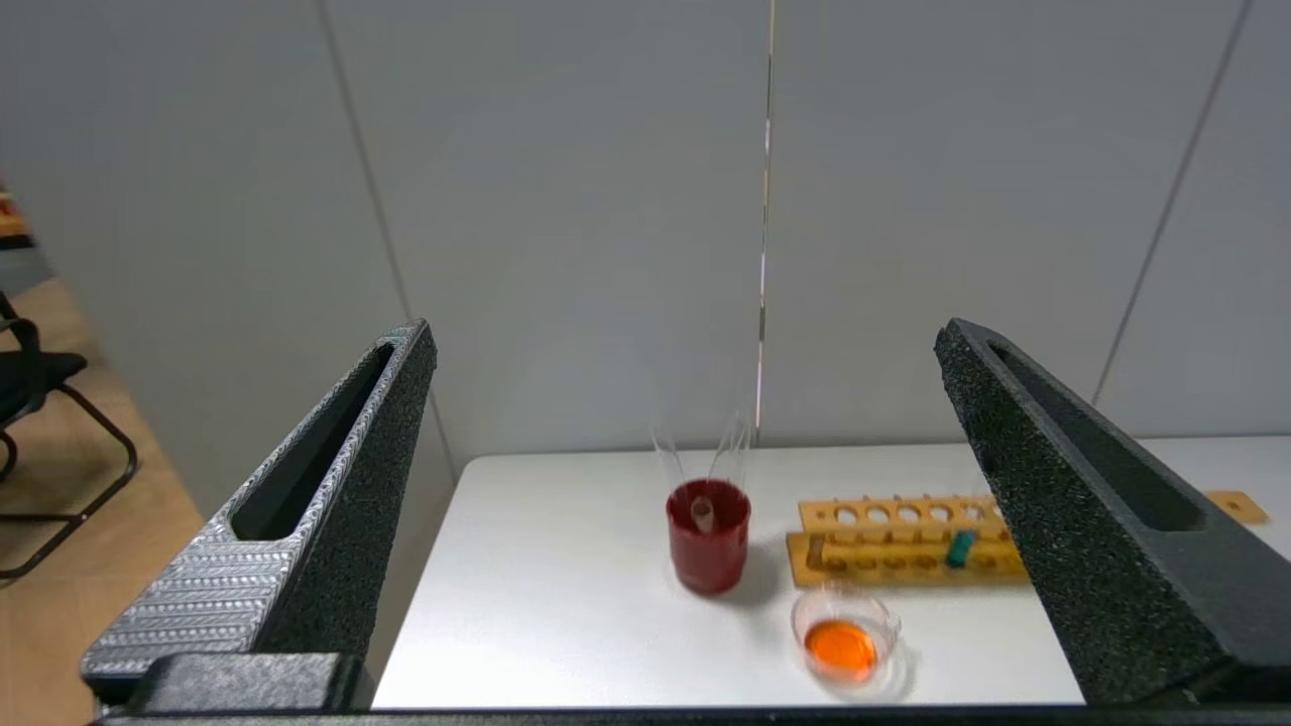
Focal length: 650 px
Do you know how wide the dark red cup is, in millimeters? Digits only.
73
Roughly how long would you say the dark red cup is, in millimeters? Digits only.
112
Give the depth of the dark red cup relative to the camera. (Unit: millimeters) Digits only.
613
